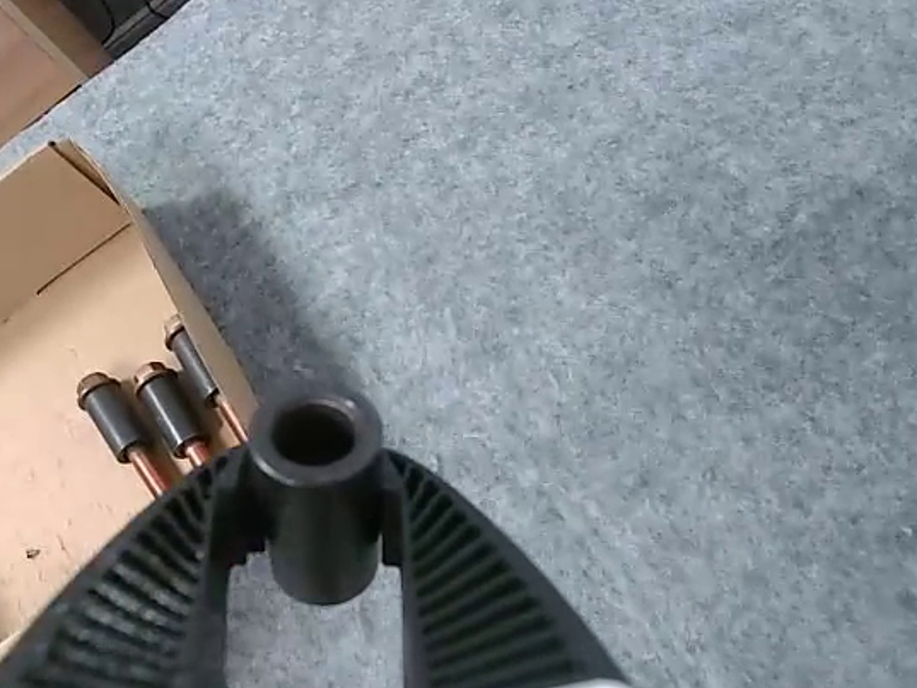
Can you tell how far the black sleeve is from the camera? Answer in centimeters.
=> 12.1
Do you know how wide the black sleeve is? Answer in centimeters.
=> 2.0
